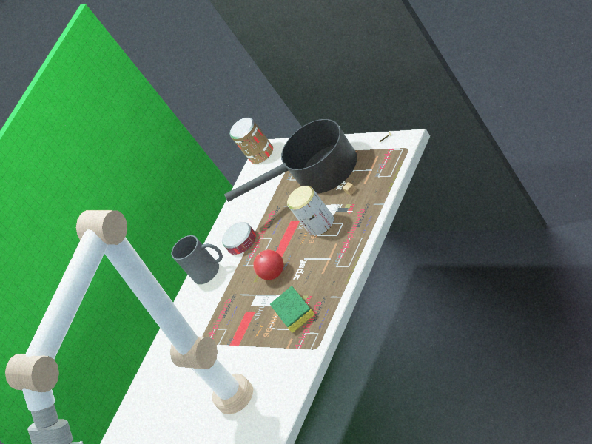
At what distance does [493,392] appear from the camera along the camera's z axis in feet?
12.748

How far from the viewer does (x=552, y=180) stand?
14.059 ft

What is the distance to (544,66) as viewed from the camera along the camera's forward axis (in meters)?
4.633

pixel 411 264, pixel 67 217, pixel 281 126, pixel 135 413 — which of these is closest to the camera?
pixel 135 413

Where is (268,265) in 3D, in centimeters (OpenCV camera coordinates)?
(-6.5, 10.4, 359.9)

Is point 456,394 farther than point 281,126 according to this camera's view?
No

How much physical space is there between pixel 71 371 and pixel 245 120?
2.607 ft

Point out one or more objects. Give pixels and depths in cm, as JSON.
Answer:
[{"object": "can", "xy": [310, 210], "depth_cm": 360.7}]

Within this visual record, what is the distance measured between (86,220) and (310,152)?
92.6cm

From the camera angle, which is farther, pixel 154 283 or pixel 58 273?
pixel 58 273

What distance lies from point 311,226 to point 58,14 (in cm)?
321.1

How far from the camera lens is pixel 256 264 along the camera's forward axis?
361.4 centimetres

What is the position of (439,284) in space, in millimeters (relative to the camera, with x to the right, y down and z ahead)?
(405, 177, 4246)

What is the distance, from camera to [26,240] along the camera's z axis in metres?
3.709

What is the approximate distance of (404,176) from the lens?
3651 mm

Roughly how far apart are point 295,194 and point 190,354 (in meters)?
0.547

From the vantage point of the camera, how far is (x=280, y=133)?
16.767ft

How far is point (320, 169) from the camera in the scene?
371.0 centimetres
